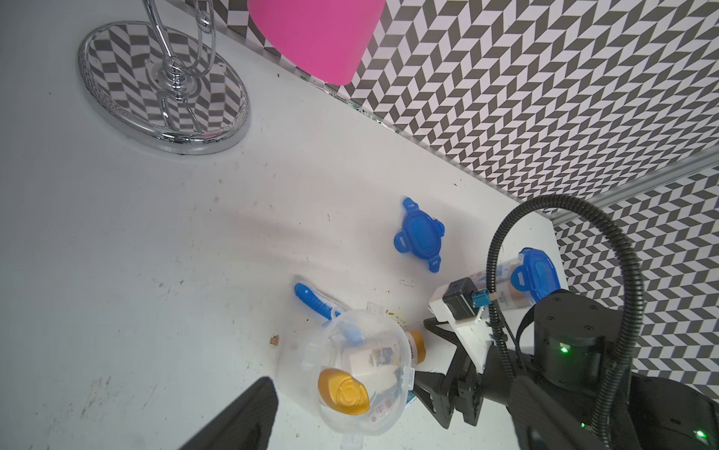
Question: Give the horizontal offset in the image from the fingertips to the blue lid @ (x=535, y=278). Answer in cm.
Answer: right 21.1 cm

Question: If we only count the gripper's forward direction, how far is the blue lid @ (x=535, y=278) from the fingertips? Answer in cm.
Answer: 22.6 cm

